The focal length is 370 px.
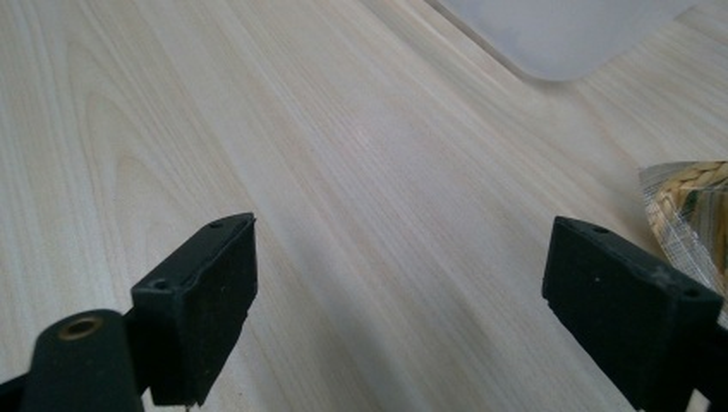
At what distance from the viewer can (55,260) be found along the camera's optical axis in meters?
0.14

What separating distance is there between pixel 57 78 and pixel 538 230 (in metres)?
0.23

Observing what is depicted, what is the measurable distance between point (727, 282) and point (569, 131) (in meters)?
0.08

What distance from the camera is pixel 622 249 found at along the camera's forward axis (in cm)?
7.5

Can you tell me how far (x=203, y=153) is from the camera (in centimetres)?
15.9

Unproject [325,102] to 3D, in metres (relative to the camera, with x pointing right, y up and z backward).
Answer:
(-0.018, 0.048, -0.172)

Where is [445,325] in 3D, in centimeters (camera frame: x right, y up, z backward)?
(2.8, -4.1, -12.7)

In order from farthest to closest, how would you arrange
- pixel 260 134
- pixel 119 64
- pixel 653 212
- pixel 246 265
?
1. pixel 119 64
2. pixel 260 134
3. pixel 653 212
4. pixel 246 265

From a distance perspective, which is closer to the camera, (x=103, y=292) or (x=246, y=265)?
(x=246, y=265)

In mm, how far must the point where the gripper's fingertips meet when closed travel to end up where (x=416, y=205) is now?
38

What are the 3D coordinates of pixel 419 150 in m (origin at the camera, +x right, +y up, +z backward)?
(0.024, 0.024, -0.159)

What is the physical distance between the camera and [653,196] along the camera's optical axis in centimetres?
12.7

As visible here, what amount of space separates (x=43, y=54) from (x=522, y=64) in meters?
0.24

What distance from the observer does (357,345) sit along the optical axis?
0.406 ft

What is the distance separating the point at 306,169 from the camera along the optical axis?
15.5cm

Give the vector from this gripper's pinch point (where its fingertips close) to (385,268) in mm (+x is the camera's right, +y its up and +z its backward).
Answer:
(-1, -16, -24)

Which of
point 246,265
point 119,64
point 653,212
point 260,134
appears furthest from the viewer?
point 119,64

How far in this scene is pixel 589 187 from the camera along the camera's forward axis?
151mm

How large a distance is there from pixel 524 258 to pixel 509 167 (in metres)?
0.04

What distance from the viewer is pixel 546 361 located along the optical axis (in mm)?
122

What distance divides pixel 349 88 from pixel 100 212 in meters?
0.12

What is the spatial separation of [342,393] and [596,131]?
0.15 metres

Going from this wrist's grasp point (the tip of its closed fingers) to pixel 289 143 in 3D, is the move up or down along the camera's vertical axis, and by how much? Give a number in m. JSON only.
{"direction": "up", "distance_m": 0.034}

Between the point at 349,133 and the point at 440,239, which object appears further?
the point at 349,133

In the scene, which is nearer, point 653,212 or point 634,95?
point 653,212

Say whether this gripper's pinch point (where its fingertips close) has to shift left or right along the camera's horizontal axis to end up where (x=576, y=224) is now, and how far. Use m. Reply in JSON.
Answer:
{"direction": "right", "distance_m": 0.041}

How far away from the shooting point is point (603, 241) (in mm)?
78
